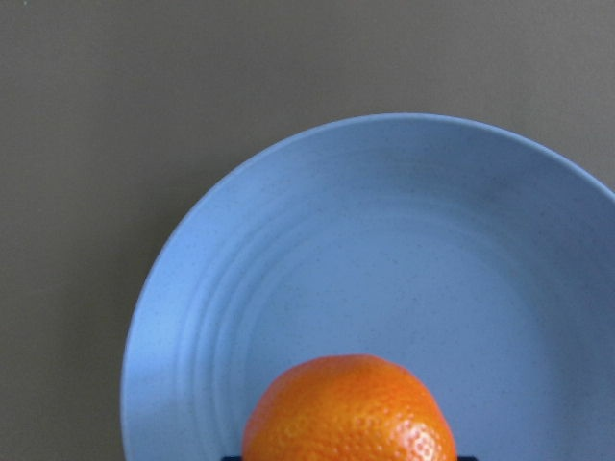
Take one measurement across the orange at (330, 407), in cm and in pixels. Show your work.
True size ~ 5.5 cm
Endpoints: (256, 407), (438, 407)
Size in pixels = 438 - 256 = 182 px
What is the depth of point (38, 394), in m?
0.23
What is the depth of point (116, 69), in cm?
23.8
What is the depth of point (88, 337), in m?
0.22
